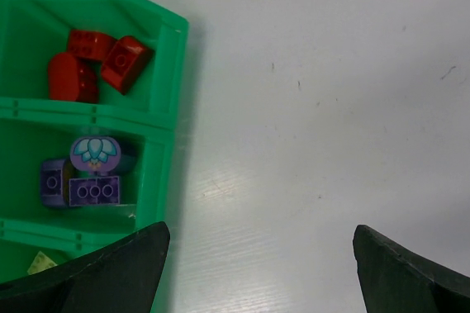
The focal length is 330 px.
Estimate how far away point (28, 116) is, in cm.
31.9
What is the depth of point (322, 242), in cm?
34.7
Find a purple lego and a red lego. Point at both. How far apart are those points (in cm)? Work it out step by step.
Purple lego: at (87, 190), depth ≈ 36.4 cm
Red lego: at (129, 57), depth ≈ 35.7 cm
Difference across the image ≈ 15.6 cm
Depth difference = 36.4 - 35.7 = 0.7 cm
Distance = √(difference across the image² + depth difference²) = √(15.6² + 0.7²) = 15.6 cm
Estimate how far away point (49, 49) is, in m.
0.372
